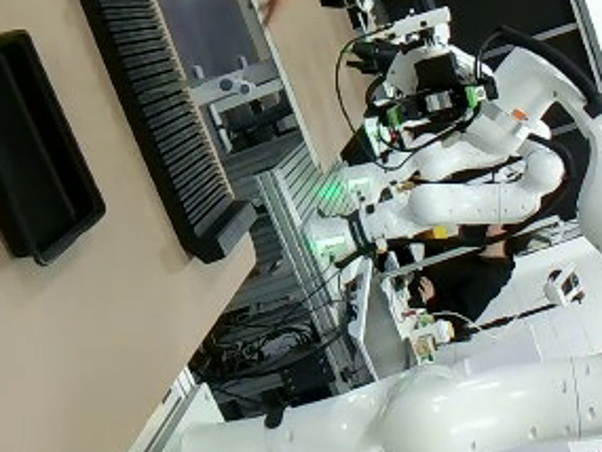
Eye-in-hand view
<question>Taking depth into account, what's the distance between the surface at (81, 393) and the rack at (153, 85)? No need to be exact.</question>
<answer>approx. 45 centimeters</answer>
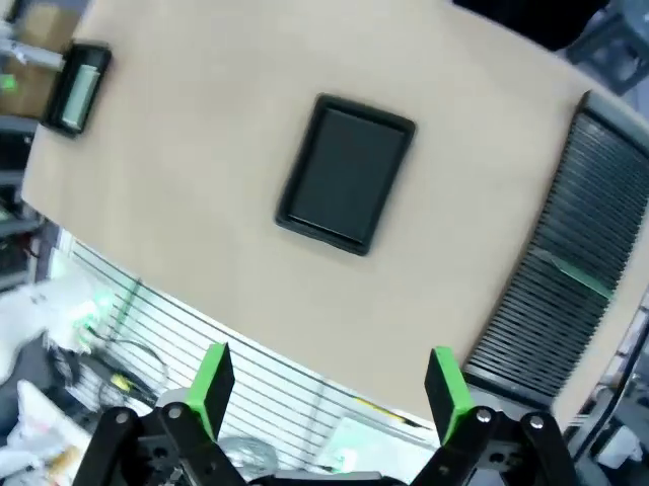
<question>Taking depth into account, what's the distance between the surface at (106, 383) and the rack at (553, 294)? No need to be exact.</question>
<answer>approx. 93 centimeters</answer>
